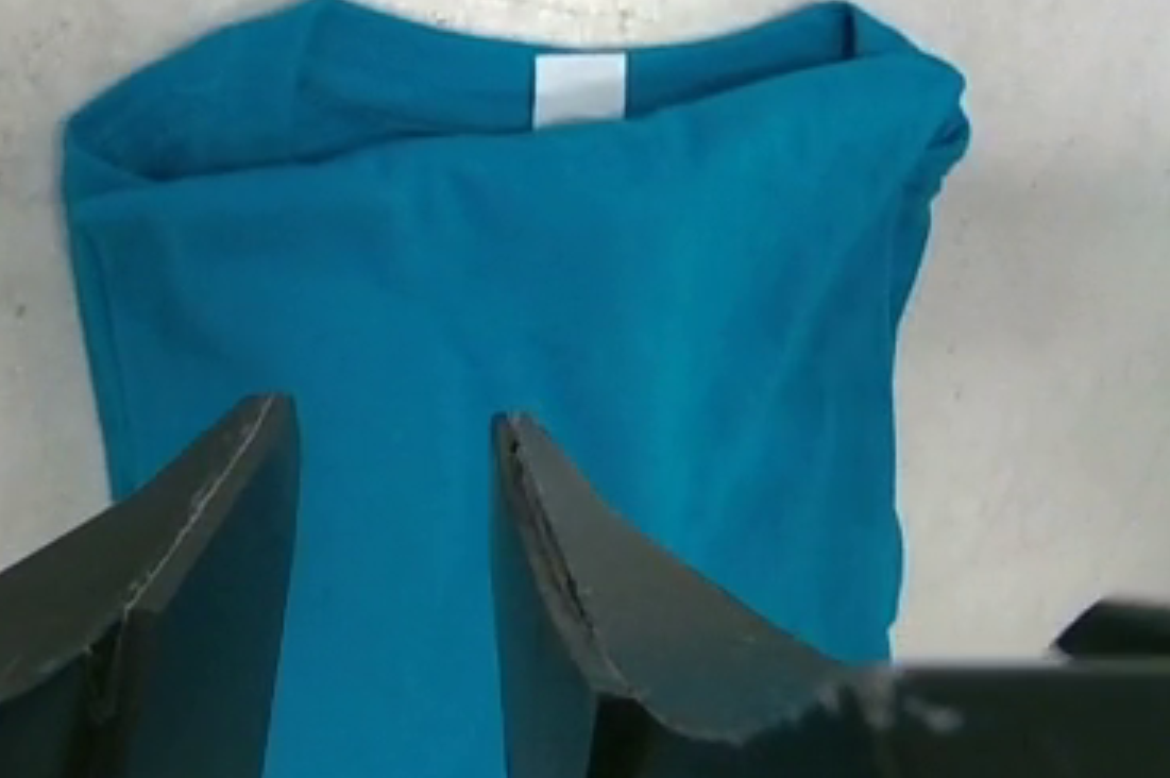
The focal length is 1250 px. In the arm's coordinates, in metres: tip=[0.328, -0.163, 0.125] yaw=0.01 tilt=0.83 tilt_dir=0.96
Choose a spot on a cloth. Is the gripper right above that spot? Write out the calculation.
Cloth: at (320, 205)
Spot straight below the gripper: (118, 266)
Error right in the image ≈ 0.041 m
Error up in the image ≈ 0.008 m
Image right, in the arm's axes = (cos(yaw), sin(yaw)) = (cos(0.01), sin(0.01)) = (1.000, 0.010)
Image up, in the arm's axes = (-sin(yaw), cos(yaw)) = (-0.010, 1.000)
Move = error right × image right + error up × image up = 0.041 × (1.000, 0.010) + 0.008 × (-0.010, 1.000) = (0.041, 0.008) m
Target = tip + move = (0.328, -0.163) + (0.041, 0.008) = (0.369, -0.155) m
Distance to move = √(0.041² + 0.008²) = 0.042 m
Lined up (within 0.02 m)? 0.042 ≥ 0.02, so no
